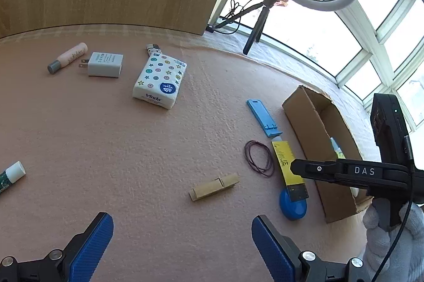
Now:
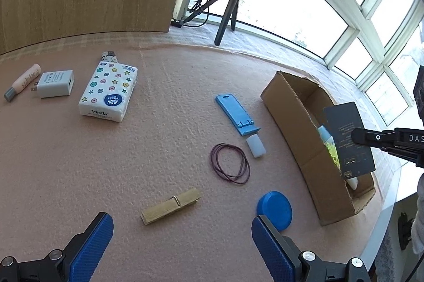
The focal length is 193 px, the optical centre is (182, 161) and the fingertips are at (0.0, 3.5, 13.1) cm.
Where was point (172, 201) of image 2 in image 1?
[217, 182]
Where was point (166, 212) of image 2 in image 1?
[212, 191]
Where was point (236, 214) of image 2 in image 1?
[264, 201]
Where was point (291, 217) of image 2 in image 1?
[305, 210]
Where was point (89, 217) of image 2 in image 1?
[141, 190]
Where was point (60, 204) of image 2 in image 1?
[112, 176]
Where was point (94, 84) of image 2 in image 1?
[149, 71]
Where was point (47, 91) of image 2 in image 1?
[97, 70]
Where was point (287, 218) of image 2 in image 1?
[302, 211]
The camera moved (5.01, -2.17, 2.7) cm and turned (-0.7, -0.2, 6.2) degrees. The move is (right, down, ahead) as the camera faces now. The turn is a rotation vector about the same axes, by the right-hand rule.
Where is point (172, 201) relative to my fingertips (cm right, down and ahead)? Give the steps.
Match in image 1: (217, 182)
Lens distortion: small
With the camera's turn undone = (217, 182) rotated by (0.7, 0.2, -6.2) degrees = (220, 176)
Disparity in x = 220 - 172 = 48 px
Pixels from centre = 220 - 182 = 38 px
Depth = (focal length * move right - pixels from centre * move ahead) / disparity = (193 * 5.01 - 38 * 2.7) / 48 = (966.93 - 102.6) / 48 = 864.33 / 48 = 18.0 cm
Right of the camera = (x - centre x) * depth / focal length = (172 - 182) * 18.0 / 193 = -0.9 cm
Down from the camera = (y - centre y) * depth / focal length = (201 - 161) * 18.0 / 193 = 3.7 cm
Offset = (right, down, depth) - fingertips = (-0.9, 3.7, 18.0) - (0.0, 3.5, 13.1) = (-0.9, 0.2, 4.9) cm
If I closed now, would that point be between the fingertips? no
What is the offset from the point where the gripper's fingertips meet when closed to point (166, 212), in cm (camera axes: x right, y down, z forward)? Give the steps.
Match in image 1: (212, 191)
Lens distortion: small
With the camera's turn undone = (212, 191) rotated by (0.7, 0.2, -6.2) degrees = (216, 185)
Disparity in x = 216 - 166 = 50 px
Pixels from centre = 216 - 182 = 34 px
Depth = (focal length * move right - pixels from centre * move ahead) / disparity = (193 * 5.01 - 34 * 2.7) / 50 = (966.93 - 91.8) / 50 = 875.13 / 50 = 17.5 cm
Right of the camera ~ -1.6 cm
Down from the camera ~ 4.8 cm
Offset = (right, down, depth) - fingertips = (-1.6, 4.8, 17.5) - (0.0, 3.5, 13.1) = (-1.6, 1.3, 4.4) cm
If I closed now, would that point be between the fingertips? no
